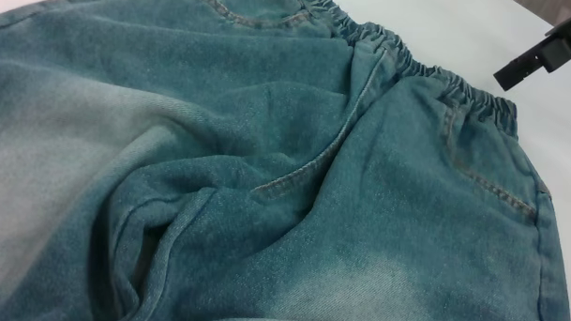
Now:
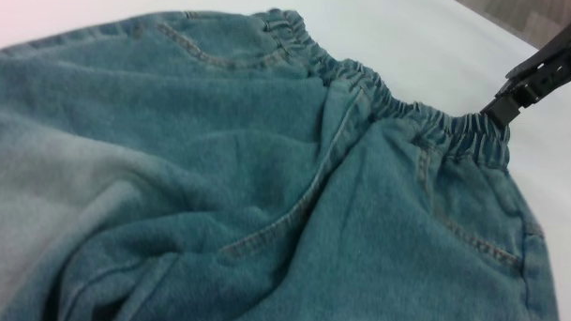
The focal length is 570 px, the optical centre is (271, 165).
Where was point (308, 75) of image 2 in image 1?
[332, 36]
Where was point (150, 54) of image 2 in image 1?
[180, 12]
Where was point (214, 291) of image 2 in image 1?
[247, 223]
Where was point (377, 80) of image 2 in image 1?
[399, 42]
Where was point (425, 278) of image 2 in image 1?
[441, 221]
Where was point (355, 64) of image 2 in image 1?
[377, 27]
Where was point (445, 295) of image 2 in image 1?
[461, 237]
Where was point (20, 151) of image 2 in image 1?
[65, 95]
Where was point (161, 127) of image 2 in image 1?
[193, 79]
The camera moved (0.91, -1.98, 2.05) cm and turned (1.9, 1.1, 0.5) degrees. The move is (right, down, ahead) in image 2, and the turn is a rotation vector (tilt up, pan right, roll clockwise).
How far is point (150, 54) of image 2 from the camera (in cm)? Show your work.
Match in image 1: (180, 12)
Lens distortion: small
With the camera's turn undone = (180, 12) rotated by (-1.9, -1.1, -0.5) degrees = (168, 32)
Disparity in y = 32 − 54 = -22 px
Pixels from centre = 32 − 165 = -133 px
Depth = (focal length × move down − pixels from centre × move ahead) / disparity = (570 × (-1.98) − (-133) × 2.05) / (-22) = (-1128.6 − (-272.65)) / (-22) = -855.95 / (-22) = 38.9 cm
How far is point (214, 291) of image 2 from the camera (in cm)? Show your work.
Match in image 1: (247, 223)
Lens distortion: small
With the camera's turn undone = (247, 223) rotated by (-1.9, -1.1, -0.5) degrees = (237, 242)
Disparity in y = 242 − 291 = -49 px
Pixels from centre = 242 − 165 = 77 px
Depth = (focal length × move down − pixels from centre × move ahead) / disparity = (570 × (-1.98) − 77 × 2.05) / (-49) = (-1128.6 − 157.85) / (-49) = -1286.45 / (-49) = 26.3 cm
